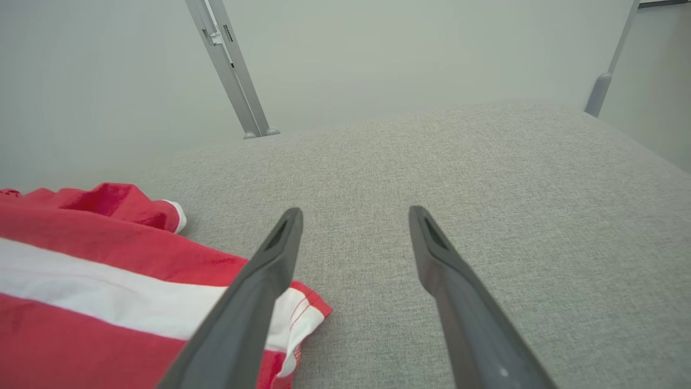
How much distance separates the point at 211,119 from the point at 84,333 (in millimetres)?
685

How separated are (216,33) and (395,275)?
2.267 ft

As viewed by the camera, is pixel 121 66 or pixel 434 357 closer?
pixel 434 357

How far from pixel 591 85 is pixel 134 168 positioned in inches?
43.45

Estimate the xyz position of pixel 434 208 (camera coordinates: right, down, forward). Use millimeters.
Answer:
(79, 13, 239)

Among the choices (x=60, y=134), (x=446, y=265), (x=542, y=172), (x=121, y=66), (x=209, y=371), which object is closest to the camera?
(x=209, y=371)

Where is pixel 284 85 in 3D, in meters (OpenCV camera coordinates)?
(-0.161, -0.283, 0.694)

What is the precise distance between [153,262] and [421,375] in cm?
19.4

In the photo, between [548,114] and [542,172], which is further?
[548,114]

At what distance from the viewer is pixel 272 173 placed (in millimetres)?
324

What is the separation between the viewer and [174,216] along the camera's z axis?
251 mm

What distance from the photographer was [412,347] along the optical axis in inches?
6.40

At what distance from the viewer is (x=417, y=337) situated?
16.6 cm

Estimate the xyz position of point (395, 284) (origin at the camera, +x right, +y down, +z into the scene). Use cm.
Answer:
(3.6, 6.5, 19.3)

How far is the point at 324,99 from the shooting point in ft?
2.36

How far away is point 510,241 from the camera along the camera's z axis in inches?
8.02

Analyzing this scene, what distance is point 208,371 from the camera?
0.05m

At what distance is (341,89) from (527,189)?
566 mm

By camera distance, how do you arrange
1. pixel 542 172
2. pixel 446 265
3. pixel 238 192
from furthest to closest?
pixel 238 192
pixel 542 172
pixel 446 265

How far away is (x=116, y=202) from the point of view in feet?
0.78

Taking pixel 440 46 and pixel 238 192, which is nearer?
pixel 238 192

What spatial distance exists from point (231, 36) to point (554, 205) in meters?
0.71

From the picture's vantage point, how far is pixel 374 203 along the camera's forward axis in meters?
0.26
